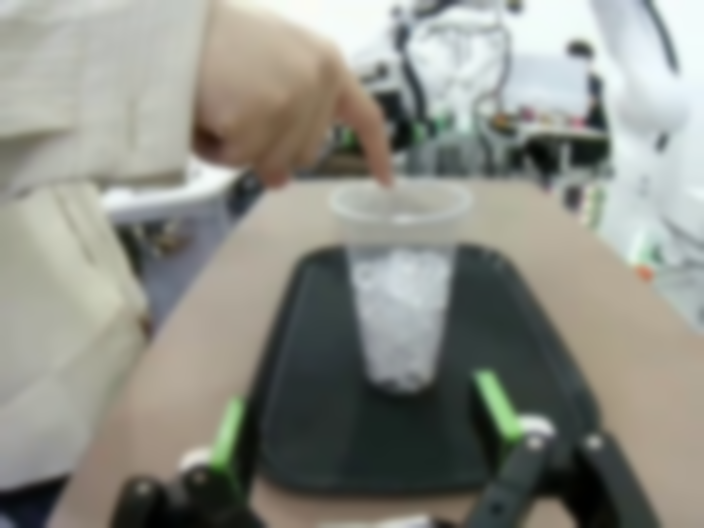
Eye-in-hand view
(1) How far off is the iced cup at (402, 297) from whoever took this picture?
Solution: Roughly 24.9 centimetres
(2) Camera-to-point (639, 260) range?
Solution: Roughly 67.5 centimetres
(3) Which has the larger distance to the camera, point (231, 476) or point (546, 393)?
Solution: Point (546, 393)
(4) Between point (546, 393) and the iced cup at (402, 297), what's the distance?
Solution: Roughly 15.7 centimetres
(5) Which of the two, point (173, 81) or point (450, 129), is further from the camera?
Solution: Point (450, 129)
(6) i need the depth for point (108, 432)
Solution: Roughly 25.9 centimetres
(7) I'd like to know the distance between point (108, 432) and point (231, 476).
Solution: Roughly 24.0 centimetres
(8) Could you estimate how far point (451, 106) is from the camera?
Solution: Roughly 238.5 centimetres
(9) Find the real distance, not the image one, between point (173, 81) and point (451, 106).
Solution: Roughly 259.9 centimetres
